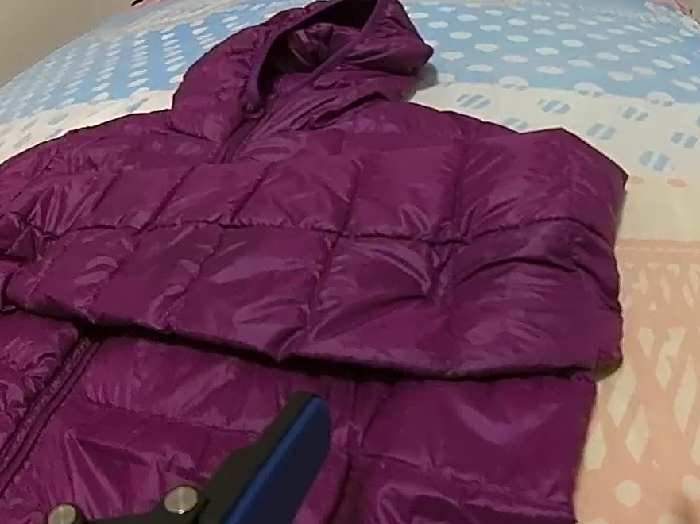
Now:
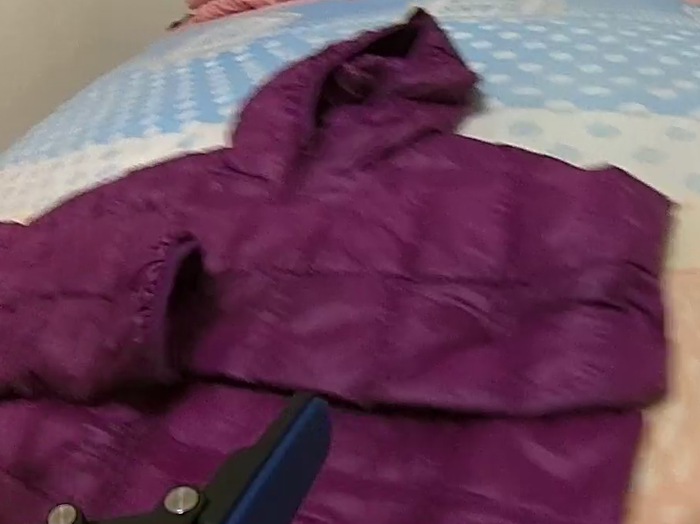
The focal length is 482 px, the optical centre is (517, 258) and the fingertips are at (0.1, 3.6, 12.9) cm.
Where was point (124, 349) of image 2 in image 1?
[44, 302]
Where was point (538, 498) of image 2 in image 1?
[473, 467]
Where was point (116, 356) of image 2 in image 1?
[35, 308]
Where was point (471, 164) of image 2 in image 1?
[416, 128]
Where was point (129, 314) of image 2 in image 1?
[54, 267]
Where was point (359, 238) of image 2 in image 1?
[294, 194]
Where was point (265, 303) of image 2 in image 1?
[193, 256]
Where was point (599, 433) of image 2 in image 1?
[541, 398]
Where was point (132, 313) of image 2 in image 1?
[56, 266]
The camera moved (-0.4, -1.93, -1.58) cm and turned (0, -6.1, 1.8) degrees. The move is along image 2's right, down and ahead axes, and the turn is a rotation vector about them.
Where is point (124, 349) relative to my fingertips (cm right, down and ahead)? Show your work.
Same point in image 1: (44, 302)
Lens distortion: too large to triangulate
Estimated depth ~ 16.5 cm
Right of the camera ~ -18.2 cm
Down from the camera ~ 4.2 cm
Offset = (right, down, depth) - fingertips = (-18.2, 4.2, 16.5) - (0.1, 3.6, 12.9) = (-18.3, 0.6, 3.6) cm
If I closed now, would that point be between the fingertips? no
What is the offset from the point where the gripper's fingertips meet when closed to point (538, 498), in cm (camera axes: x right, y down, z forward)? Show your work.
Same point in image 1: (473, 467)
Lens distortion: too large to triangulate
Estimated depth ~ 14.5 cm
Right of the camera ~ 0.7 cm
Down from the camera ~ 7.9 cm
Offset = (right, down, depth) - fingertips = (0.7, 7.9, 14.5) - (0.1, 3.6, 12.9) = (0.6, 4.3, 1.6) cm
If I closed now, would that point be between the fingertips? no
